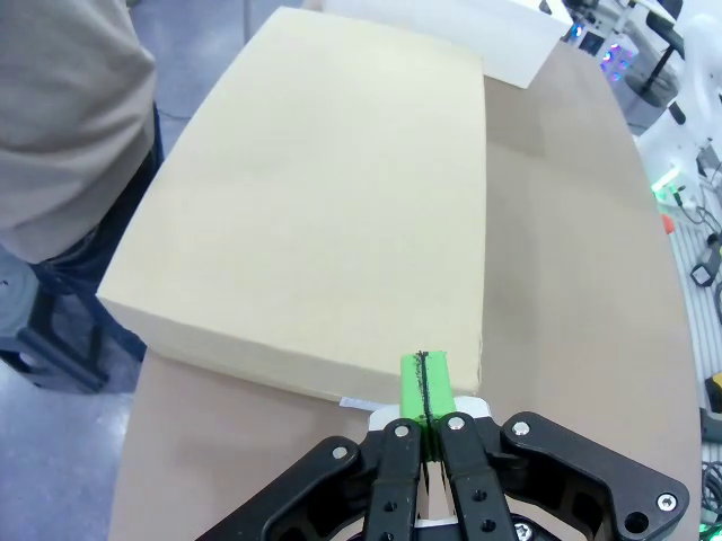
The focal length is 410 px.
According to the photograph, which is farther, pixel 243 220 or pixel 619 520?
pixel 243 220

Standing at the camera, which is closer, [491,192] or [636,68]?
[491,192]

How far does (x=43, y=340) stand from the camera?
0.78 metres

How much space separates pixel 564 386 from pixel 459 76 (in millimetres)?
305

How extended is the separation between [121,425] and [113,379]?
5.86 inches

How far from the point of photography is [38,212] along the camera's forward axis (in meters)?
0.34

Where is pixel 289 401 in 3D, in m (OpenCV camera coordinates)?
(-0.058, 0.096, 0.303)

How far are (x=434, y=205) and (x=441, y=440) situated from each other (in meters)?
0.18

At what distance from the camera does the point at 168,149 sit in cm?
142.8

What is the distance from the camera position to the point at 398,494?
83mm

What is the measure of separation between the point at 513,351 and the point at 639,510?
30.6 cm

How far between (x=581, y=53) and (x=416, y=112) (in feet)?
2.21

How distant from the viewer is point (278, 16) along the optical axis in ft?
1.11

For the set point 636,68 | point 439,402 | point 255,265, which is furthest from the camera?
point 636,68

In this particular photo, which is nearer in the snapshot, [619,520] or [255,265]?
[619,520]

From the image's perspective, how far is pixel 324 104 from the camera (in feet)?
0.94

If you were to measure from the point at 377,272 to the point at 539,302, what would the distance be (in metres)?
0.23

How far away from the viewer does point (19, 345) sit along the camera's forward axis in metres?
0.74

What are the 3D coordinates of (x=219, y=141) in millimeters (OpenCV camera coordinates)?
(-97, -91, 254)

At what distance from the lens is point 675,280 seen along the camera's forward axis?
0.45 meters

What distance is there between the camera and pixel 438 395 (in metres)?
0.12

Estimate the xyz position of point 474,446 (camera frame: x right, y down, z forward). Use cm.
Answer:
(2.8, 4.3, 9.5)

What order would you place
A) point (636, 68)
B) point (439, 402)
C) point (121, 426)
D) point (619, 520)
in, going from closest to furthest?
point (619, 520), point (439, 402), point (121, 426), point (636, 68)
